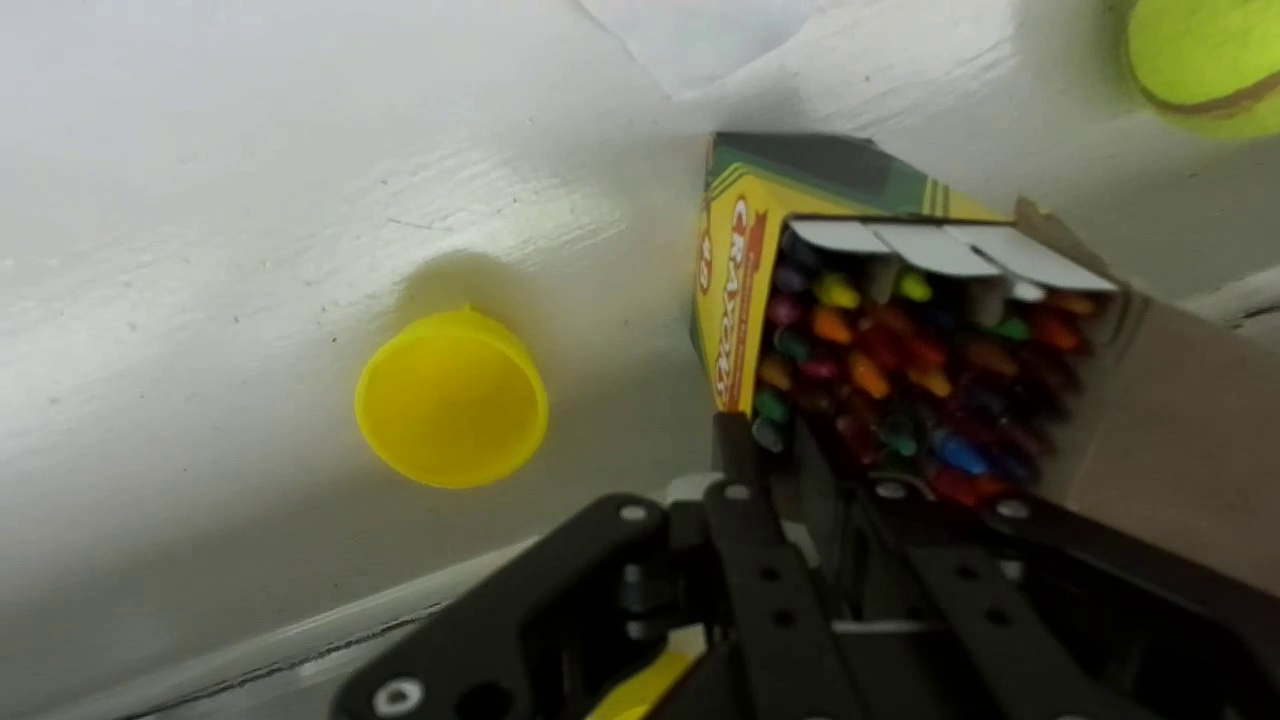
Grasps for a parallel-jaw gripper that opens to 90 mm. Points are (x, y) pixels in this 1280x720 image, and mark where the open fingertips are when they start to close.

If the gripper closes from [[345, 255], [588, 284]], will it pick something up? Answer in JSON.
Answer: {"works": false, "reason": "slips"}

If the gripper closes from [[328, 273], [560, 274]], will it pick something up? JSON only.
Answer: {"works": false, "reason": "slips"}

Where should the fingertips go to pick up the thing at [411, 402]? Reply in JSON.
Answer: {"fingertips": [[339, 351], [574, 393]]}

